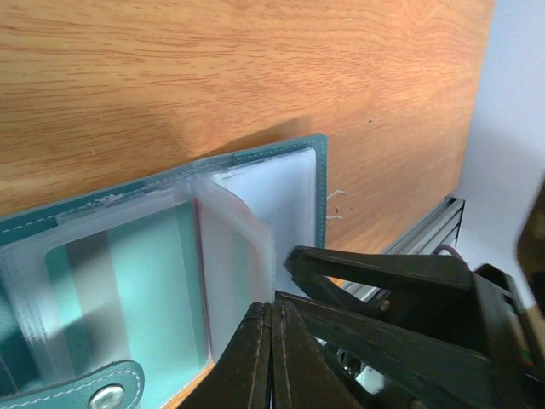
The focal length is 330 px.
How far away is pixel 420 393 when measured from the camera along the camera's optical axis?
0.342 ft

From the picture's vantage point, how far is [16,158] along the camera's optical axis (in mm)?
93

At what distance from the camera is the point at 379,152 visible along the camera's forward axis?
0.268 metres

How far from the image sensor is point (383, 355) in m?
0.110

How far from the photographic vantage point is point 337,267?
0.152m

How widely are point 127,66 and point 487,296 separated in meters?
0.164

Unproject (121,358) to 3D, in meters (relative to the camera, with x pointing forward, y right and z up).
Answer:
(0.124, -0.056, -0.059)

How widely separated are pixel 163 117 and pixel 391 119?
20.5 cm

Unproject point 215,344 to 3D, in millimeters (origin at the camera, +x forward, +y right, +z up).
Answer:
(156, -26, -67)

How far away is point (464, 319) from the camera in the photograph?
0.448 feet

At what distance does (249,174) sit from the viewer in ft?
0.503

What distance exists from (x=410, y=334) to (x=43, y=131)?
0.443 feet

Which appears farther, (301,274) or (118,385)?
(301,274)

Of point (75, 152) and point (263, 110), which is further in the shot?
point (263, 110)

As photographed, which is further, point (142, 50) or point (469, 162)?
point (469, 162)

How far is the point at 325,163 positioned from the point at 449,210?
1.279 ft

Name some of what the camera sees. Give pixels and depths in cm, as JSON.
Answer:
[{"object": "teal card", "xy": [136, 273], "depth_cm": 12.2}, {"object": "plastic sleeve", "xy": [233, 247], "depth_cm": 12.1}]

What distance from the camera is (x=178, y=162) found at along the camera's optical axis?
0.133 metres
